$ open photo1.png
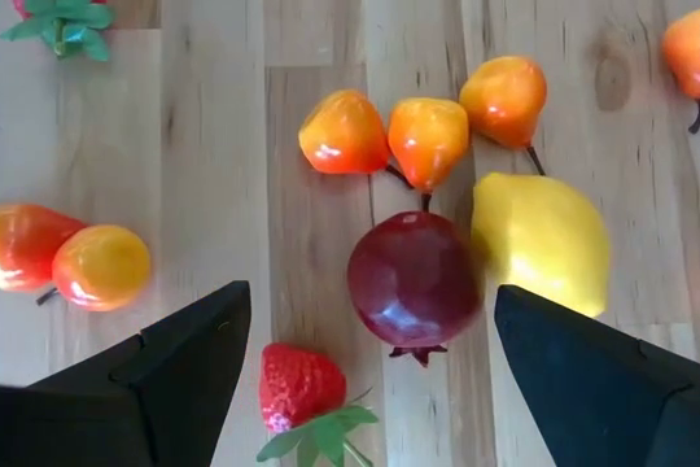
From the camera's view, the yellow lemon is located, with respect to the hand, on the right.
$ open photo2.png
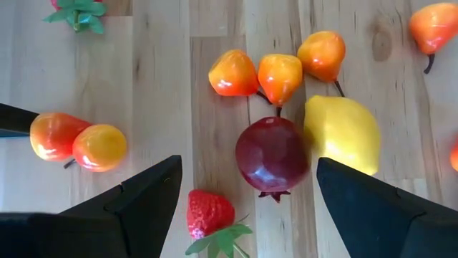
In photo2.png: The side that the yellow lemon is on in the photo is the right.
